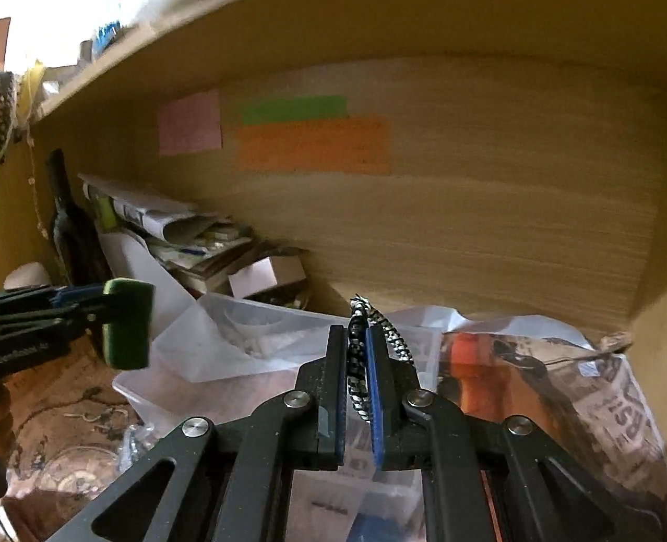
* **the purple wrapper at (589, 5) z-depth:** purple wrapper not found
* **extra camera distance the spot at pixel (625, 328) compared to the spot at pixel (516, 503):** 22 centimeters
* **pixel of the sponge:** (127, 322)
